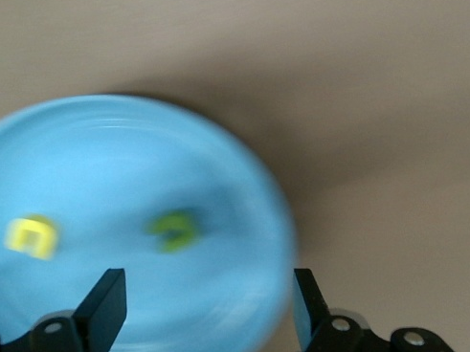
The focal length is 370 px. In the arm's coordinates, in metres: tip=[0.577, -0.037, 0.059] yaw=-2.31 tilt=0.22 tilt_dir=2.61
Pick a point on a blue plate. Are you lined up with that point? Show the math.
Blue plate: at (107, 166)
Spot straight below the gripper: (210, 219)
Gap right in the image ≈ -0.056 m
Gap up in the image ≈ 0.035 m
Image right, in the arm's axes = (cos(yaw), sin(yaw)) = (cos(-2.31), sin(-2.31)) = (-0.674, -0.739)
Image up, in the arm's axes = (-sin(yaw), cos(yaw)) = (0.739, -0.674)
Move = gap right × image right + gap up × image up = -0.056 × (-0.674, -0.739) + 0.035 × (0.739, -0.674) = (0.064, 0.018) m
New position = tip + move = (0.577, -0.037) + (0.064, 0.018) = (0.641, -0.019) m
Length of the move = √(0.064² + 0.018²) = 0.066 m
Lined up (within 0.02 m)? 0.066 ≥ 0.02, so no
